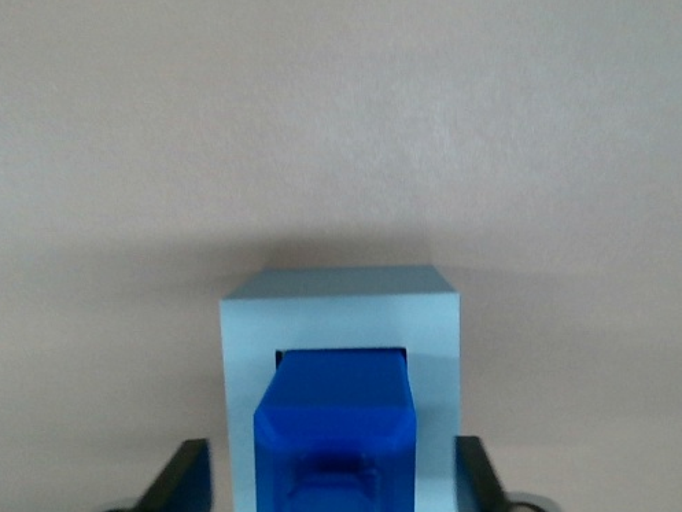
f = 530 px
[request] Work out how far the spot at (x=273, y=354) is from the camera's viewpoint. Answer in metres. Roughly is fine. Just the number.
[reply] 0.20
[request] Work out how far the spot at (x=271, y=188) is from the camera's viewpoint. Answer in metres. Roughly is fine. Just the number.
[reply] 0.27
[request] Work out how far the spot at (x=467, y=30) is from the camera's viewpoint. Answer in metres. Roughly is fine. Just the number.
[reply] 0.26
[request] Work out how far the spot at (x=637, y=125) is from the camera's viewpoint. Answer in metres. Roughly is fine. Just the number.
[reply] 0.26
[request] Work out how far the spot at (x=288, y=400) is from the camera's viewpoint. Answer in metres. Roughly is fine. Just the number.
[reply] 0.16
